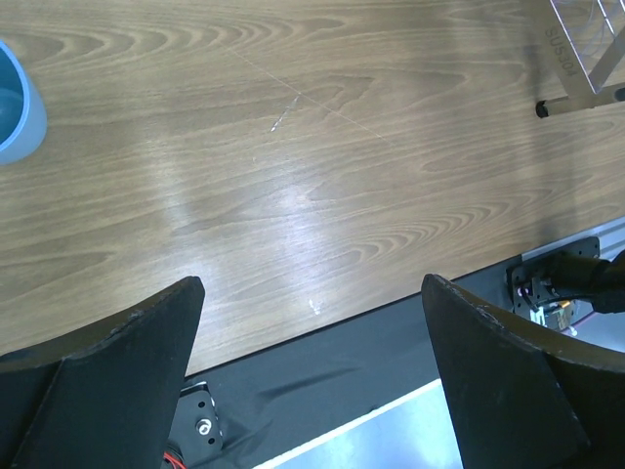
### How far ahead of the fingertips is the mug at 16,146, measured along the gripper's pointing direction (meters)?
0.10 meters

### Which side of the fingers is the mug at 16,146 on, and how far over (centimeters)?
left 17 centimeters

